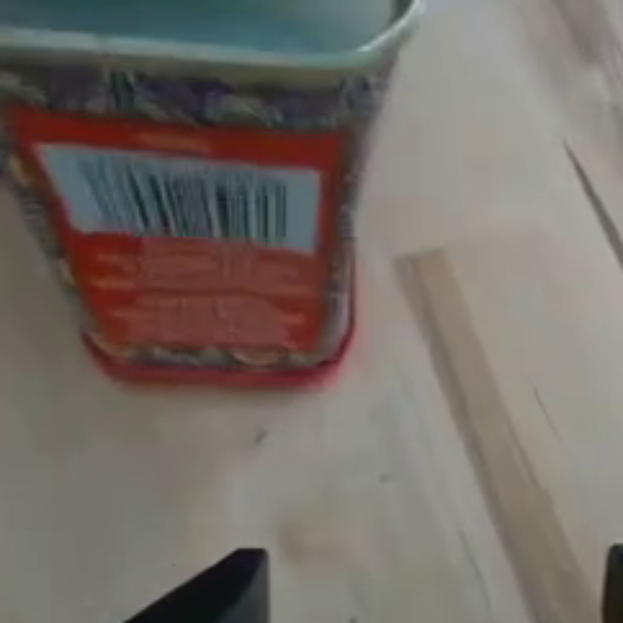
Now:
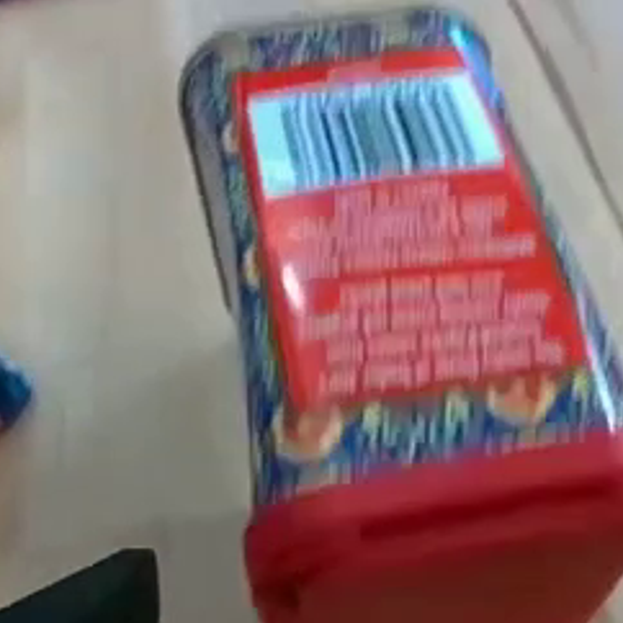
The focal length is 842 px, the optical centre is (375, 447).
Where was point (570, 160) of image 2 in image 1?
out of view
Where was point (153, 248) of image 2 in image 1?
out of view
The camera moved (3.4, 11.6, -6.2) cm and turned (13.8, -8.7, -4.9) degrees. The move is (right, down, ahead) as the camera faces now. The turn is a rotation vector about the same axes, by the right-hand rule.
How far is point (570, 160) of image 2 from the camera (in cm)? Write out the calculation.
Match in image 1: out of view, so can't triangulate
Depth by eye ≈ 19.8 cm
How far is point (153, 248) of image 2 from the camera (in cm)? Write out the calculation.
Match in image 1: out of view, so can't triangulate
Depth by eye ≈ 18.4 cm
